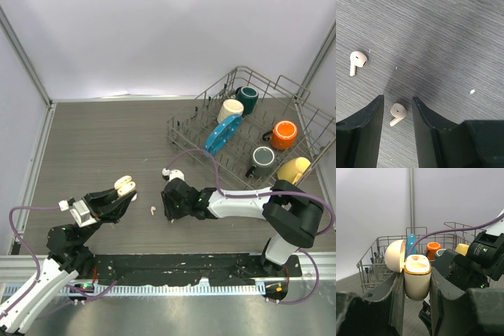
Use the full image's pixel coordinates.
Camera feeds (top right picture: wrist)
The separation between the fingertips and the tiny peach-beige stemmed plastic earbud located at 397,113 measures 16 mm.
